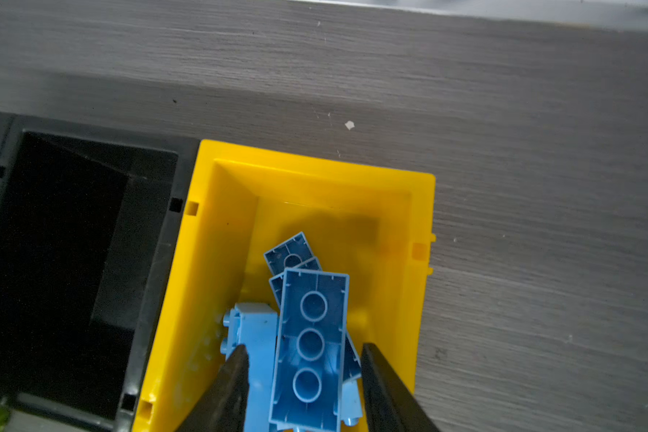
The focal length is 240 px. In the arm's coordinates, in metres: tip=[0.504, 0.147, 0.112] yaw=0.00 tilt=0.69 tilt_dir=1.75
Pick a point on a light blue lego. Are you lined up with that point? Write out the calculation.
Light blue lego: pixel (306, 394)
Spot straight below the gripper: (317, 342)
Error right in the image ≈ -0.005 m
Error up in the image ≈ -0.020 m
Image right, in the arm's axes = (cos(yaw), sin(yaw)) = (cos(0.00), sin(0.00)) = (1.000, 0.000)
Image up, in the arm's axes = (-sin(yaw), cos(yaw)) = (0.000, 1.000)
Move = error right * image right + error up * image up = -0.005 * (1.000, 0.000) + (-0.020) * (0.000, 1.000) = (-0.005, -0.020) m
Goal = tip + move = (0.504, 0.147) + (-0.005, -0.020) = (0.499, 0.127) m
Length of the move = sqrt((-0.005)^2 + (-0.020)^2) = 0.021 m
Lined up (within 0.02 m)? 0.021 >= 0.02, so no
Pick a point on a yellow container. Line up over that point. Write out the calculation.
Yellow container: pixel (224, 273)
Spot straight below the gripper: (317, 342)
Error right in the image ≈ -0.063 m
Error up in the image ≈ 0.028 m
Image right, in the arm's axes = (cos(yaw), sin(yaw)) = (cos(0.00), sin(0.00)) = (1.000, 0.000)
Image up, in the arm's axes = (-sin(yaw), cos(yaw)) = (0.000, 1.000)
Move = error right * image right + error up * image up = -0.063 * (1.000, 0.000) + 0.028 * (0.000, 1.000) = (-0.063, 0.028) m
Goal = tip + move = (0.504, 0.147) + (-0.063, 0.028) = (0.441, 0.175) m
Length of the move = sqrt((-0.063)^2 + 0.028^2) = 0.069 m
Lined up already (within 0.02 m)? 0.069 >= 0.02, so no
